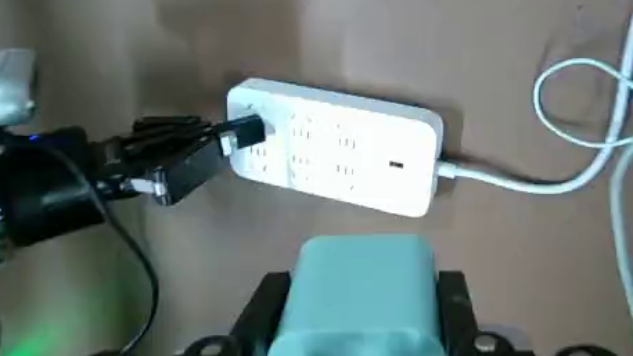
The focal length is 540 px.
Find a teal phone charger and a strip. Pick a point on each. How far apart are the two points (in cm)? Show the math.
Teal phone charger: at (360, 317), depth ≈ 12.9 cm
Strip: at (338, 146), depth ≈ 43.8 cm
Gap in the image plane ≈ 4.2 cm
Depth gap = 43.8 - 12.9 = 30.9 cm
Distance = √(gap in the image plane² + depth gap²) = √(4.2² + 30.9²) = 31.2 cm
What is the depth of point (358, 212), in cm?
49.3
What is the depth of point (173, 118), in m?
0.44
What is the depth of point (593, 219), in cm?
43.3
